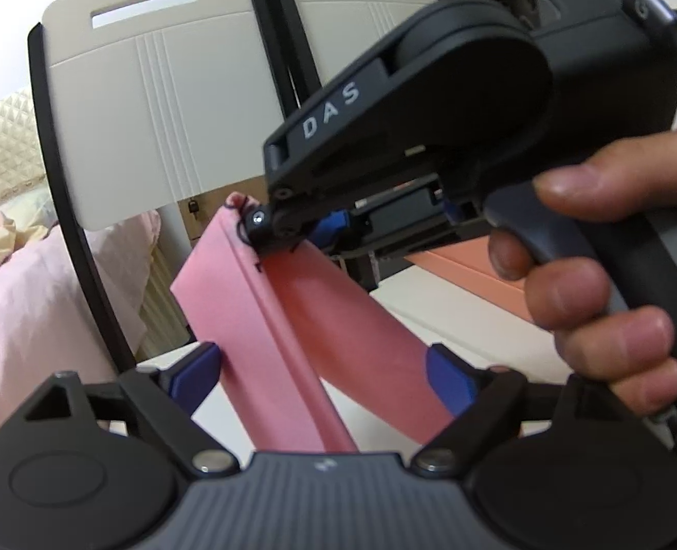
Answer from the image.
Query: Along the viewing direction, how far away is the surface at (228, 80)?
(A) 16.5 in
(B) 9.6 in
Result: A
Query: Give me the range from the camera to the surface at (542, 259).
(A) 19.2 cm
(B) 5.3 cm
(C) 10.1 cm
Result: C
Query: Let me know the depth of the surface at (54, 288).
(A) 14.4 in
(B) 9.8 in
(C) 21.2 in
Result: A
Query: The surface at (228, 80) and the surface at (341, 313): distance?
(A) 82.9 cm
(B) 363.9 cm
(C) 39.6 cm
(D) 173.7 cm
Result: C
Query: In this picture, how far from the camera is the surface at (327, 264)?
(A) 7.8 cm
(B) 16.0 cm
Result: B
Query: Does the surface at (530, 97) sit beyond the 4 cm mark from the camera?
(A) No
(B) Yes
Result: B
